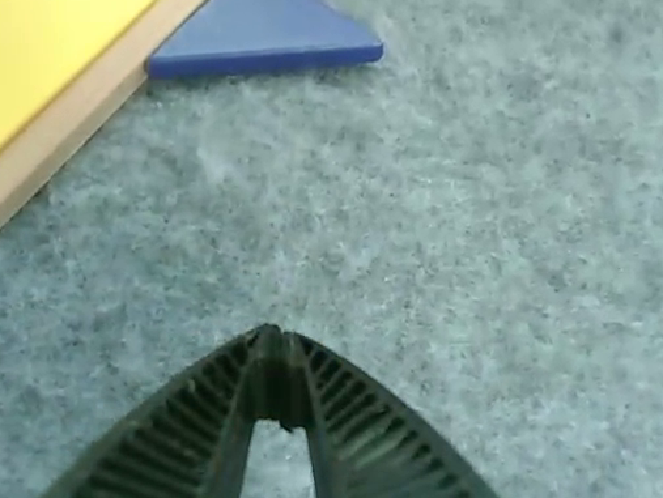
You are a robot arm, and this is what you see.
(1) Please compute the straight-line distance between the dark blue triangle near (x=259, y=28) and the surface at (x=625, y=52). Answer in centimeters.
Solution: They're about 11.8 cm apart.
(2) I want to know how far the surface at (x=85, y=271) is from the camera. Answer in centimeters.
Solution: It's roughly 14.8 cm from the lens.
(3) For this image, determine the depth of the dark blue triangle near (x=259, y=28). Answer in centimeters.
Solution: It's about 16.6 cm away.
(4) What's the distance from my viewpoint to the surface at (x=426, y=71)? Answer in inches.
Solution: The surface at (x=426, y=71) sits about 7.0 in away.
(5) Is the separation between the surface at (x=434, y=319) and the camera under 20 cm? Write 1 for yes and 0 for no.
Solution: 1
